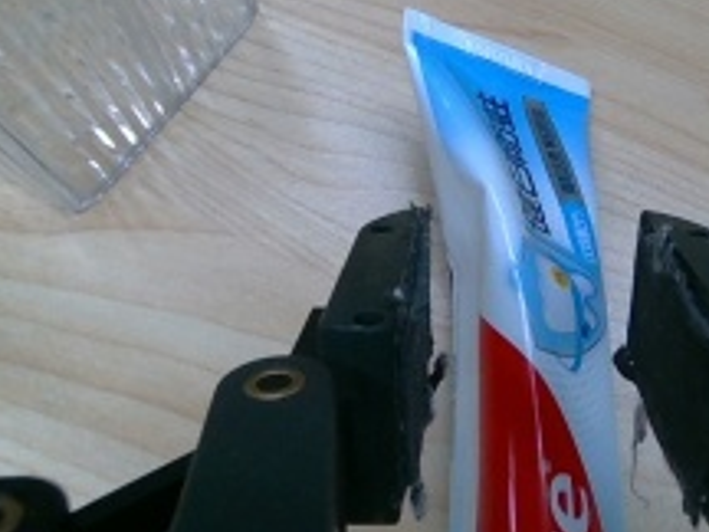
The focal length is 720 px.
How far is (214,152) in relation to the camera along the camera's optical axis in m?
0.195

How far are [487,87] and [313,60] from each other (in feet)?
0.198

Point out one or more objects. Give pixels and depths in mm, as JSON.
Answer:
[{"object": "tube", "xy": [526, 346], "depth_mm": 128}]

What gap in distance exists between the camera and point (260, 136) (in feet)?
0.642

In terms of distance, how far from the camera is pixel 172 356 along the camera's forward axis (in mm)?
177

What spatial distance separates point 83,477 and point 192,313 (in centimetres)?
4.2

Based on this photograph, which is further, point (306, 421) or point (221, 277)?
point (221, 277)

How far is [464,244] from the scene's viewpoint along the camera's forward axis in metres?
0.146

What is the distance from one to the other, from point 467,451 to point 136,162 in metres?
0.117

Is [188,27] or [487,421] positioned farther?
[188,27]

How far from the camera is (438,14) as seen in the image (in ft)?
0.672

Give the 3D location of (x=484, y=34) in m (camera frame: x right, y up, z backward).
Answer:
(0.037, 0.067, -0.201)

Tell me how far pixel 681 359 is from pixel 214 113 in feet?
0.491

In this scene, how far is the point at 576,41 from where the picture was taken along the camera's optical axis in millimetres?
198

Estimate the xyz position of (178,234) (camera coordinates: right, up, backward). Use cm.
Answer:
(-4.3, 0.8, -18.8)

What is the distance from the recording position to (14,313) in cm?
18.5

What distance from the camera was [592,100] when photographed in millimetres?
191

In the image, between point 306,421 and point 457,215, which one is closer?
point 306,421
